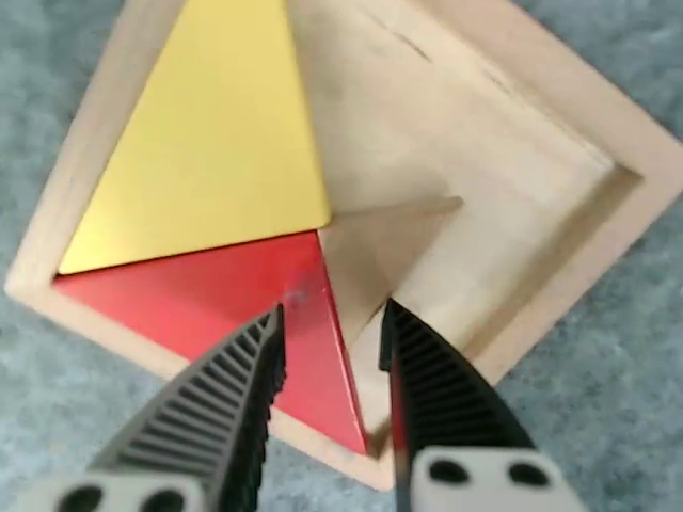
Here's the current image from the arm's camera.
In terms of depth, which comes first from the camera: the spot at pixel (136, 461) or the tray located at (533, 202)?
Going with the spot at pixel (136, 461).
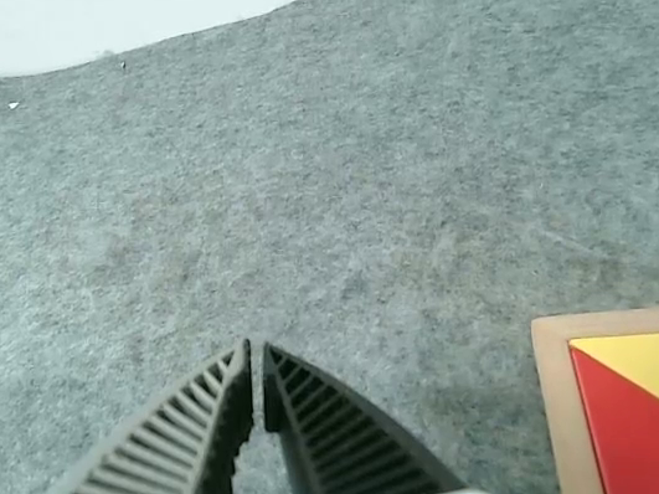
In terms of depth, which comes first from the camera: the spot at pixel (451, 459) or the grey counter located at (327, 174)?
Going with the spot at pixel (451, 459).
